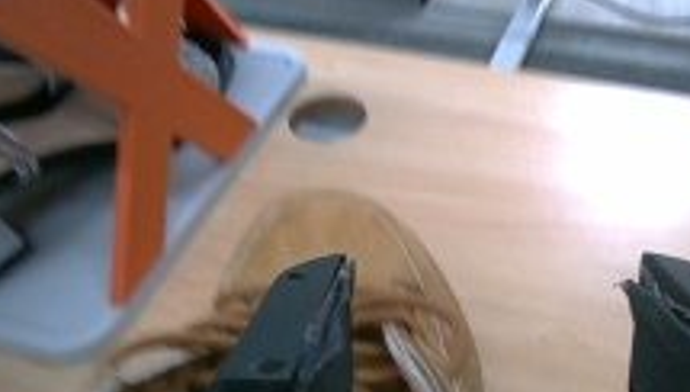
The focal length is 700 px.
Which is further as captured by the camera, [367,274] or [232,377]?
[367,274]

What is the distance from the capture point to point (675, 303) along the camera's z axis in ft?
0.28

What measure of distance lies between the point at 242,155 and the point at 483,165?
0.461 feet

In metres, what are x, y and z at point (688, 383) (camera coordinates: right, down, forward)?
(0.042, 0.023, 0.079)

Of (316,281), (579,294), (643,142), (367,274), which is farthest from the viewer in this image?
(643,142)

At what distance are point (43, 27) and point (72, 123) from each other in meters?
0.14

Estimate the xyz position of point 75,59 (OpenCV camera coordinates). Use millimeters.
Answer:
(-102, -51, 290)

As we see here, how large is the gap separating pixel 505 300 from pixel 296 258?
0.394 ft

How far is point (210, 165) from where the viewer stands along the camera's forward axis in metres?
0.41

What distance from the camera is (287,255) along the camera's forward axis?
26.5cm

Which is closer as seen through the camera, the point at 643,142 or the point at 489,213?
the point at 489,213

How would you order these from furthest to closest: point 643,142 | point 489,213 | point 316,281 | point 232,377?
point 643,142 → point 489,213 → point 316,281 → point 232,377

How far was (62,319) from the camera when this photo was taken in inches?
13.31

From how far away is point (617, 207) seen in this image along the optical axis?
370 millimetres

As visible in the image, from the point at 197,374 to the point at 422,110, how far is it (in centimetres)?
28.7

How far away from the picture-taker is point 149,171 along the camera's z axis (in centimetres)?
33.9

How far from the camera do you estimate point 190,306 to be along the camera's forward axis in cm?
34.9

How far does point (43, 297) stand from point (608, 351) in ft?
0.88

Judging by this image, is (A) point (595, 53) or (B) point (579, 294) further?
(A) point (595, 53)

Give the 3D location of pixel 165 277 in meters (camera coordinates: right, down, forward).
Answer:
(-0.089, 0.042, 0.363)

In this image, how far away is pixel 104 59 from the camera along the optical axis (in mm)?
304

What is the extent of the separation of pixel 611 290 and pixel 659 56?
56.09 inches

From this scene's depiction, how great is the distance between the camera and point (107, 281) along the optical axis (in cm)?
35.3
